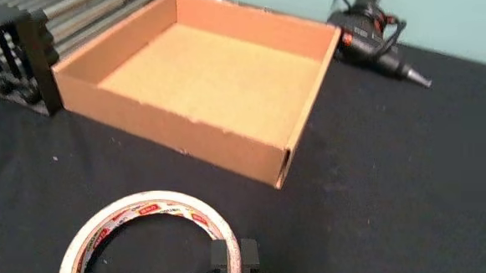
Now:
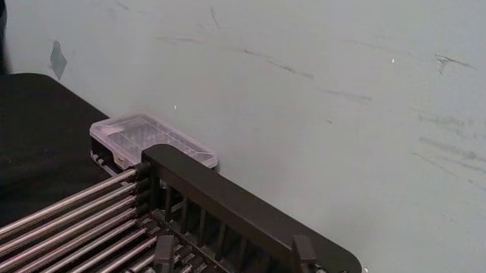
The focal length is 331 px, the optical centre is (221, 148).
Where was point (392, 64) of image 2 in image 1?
out of view
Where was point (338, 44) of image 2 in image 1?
out of view
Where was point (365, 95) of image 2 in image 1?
out of view
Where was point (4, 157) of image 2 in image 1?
out of view
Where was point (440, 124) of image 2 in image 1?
out of view
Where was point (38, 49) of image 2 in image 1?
out of view
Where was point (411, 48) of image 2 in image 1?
out of view
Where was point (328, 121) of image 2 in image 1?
out of view
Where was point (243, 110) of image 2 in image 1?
out of view
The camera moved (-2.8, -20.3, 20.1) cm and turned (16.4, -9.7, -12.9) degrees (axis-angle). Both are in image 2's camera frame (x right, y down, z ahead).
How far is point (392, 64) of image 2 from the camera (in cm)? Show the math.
In image 1: out of view, so can't triangulate
Depth by eye ~ 25.0 cm
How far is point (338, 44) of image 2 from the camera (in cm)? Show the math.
In image 1: out of view, so can't triangulate
Depth by eye ~ 27.3 cm
